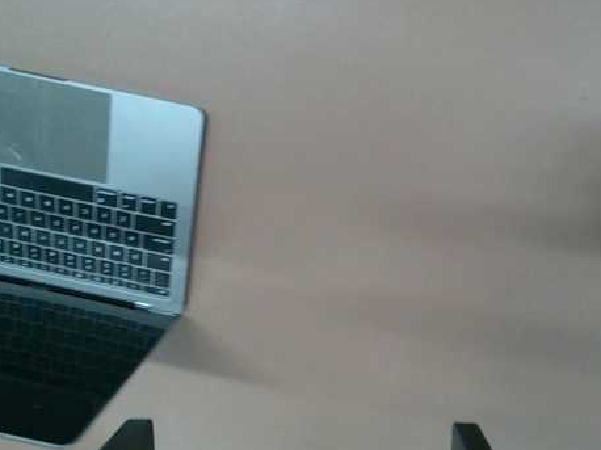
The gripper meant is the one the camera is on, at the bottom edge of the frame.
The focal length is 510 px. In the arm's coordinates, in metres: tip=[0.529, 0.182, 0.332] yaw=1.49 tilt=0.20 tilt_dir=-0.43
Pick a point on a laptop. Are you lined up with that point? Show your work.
Laptop: pixel (58, 181)
Where the gripper would land: (349, 206)
Offset right in the image ≈ -0.279 m
Offset up in the image ≈ 0.026 m
Image right, in the arm's axes = (cos(yaw), sin(yaw)) = (cos(1.49), sin(1.49)) = (0.081, 0.997)
Image up, in the arm's axes = (-sin(yaw), cos(yaw)) = (-0.997, 0.081)
Move = offset right × image right + offset up × image up = -0.279 × (0.081, 0.997) + 0.026 × (-0.997, 0.081) = (-0.049, -0.276) m
Target = tip + move = (0.529, 0.182) + (-0.049, -0.276) = (0.480, -0.094) m
Distance to move = √((-0.049)² + (-0.276)²) = 0.280 m
Lined up (within 0.02 m)? 0.280 ≥ 0.02, so no
